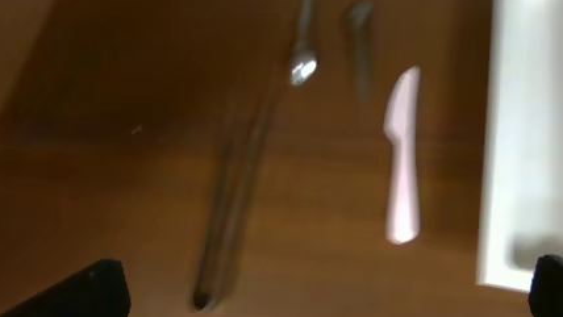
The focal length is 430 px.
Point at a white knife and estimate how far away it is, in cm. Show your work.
Pixel: (400, 120)
Edges: (401, 75), (401, 242)
Apparent size = 242 - 75 = 167 px
Physical size ≈ 16.9 cm
Depth = focal length · physical size / apparent size = 430 · 16.9 / 167 = 43.5 cm
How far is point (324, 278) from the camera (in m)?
0.375
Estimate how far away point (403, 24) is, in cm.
47.1
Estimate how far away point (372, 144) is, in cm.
41.9
